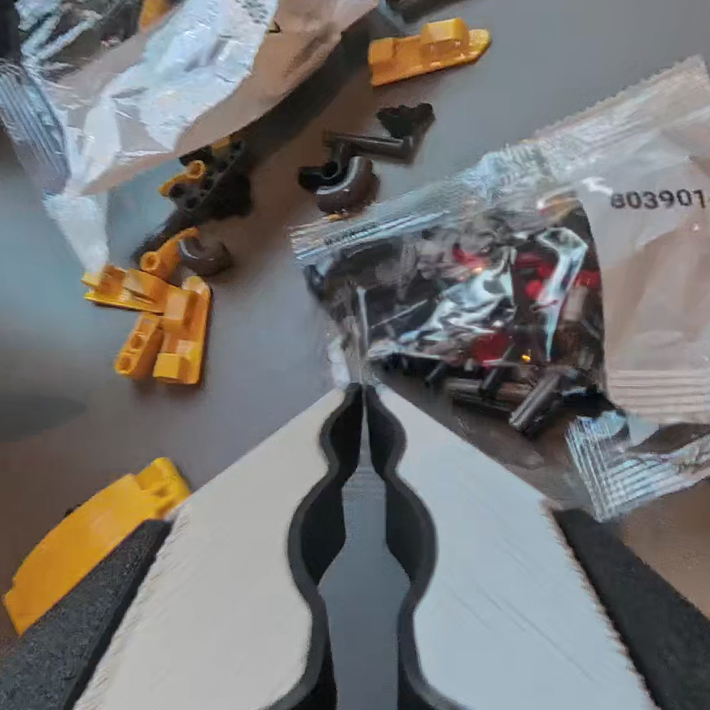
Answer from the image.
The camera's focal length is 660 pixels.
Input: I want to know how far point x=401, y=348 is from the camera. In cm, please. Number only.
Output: 16.9
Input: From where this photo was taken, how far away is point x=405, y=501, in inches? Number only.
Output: 3.9
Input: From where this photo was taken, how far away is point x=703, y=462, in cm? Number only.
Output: 14.2
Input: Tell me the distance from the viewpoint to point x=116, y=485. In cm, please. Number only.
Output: 19.8
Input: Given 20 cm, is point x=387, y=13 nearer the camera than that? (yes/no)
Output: No.
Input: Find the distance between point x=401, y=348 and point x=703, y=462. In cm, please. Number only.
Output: 7.5
